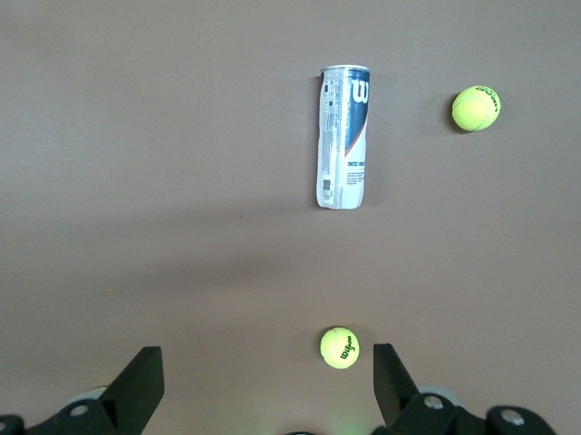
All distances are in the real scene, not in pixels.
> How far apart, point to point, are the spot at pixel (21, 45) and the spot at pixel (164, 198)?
0.327 m.
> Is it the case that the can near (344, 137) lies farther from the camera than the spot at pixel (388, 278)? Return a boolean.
False
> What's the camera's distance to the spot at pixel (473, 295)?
0.641 m.
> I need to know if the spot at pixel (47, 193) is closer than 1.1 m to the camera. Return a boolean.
True
